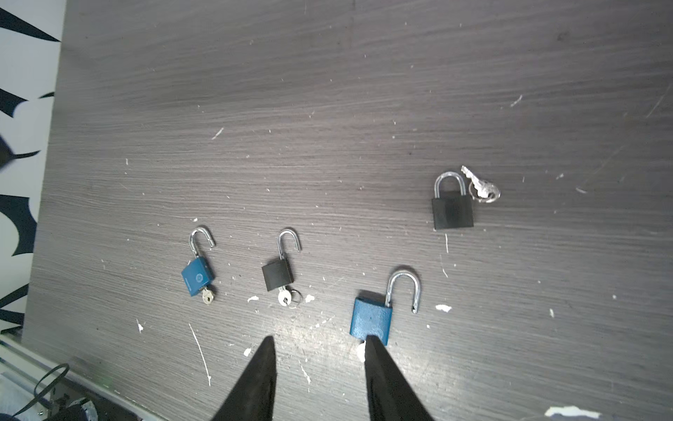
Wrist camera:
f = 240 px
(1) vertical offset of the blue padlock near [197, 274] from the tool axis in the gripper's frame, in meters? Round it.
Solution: Down: 0.12 meters
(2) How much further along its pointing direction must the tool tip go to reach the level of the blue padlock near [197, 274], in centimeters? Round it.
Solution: 18 centimeters
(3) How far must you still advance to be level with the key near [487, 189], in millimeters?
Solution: 139 millimeters
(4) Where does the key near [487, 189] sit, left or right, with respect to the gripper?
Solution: Right
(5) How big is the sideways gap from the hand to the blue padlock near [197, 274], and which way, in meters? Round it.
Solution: Left: 0.16 meters
